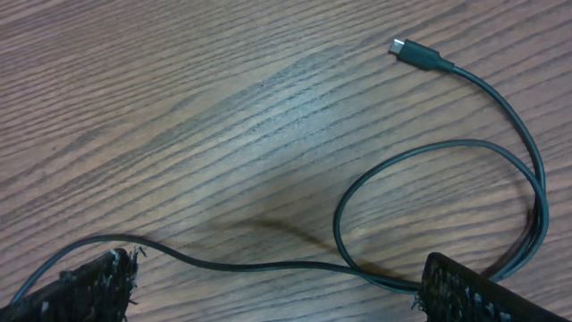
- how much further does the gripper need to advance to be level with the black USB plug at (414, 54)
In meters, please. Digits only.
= 0.126
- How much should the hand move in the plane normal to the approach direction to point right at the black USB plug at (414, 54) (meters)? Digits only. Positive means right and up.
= (0.083, 0.056)
